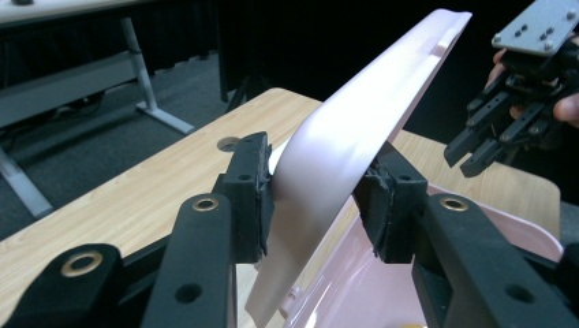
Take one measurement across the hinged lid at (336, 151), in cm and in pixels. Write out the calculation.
Real span ≈ 2.4 cm
Edges: (300, 126), (364, 170)
Span in pixels = sqrt((364 - 300)^2 + (170 - 126)^2) = 78 px
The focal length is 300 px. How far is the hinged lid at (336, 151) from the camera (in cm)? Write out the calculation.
Distance = focal length * real span / span in pixels = 300 * 2.4 / 78 = 9.2 cm
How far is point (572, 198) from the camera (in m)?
0.95
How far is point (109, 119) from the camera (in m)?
1.79
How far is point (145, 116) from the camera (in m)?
1.82
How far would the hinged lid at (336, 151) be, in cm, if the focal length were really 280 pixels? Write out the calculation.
Distance = focal length * real span / span in pixels = 280 * 2.4 / 78 = 8.6 cm
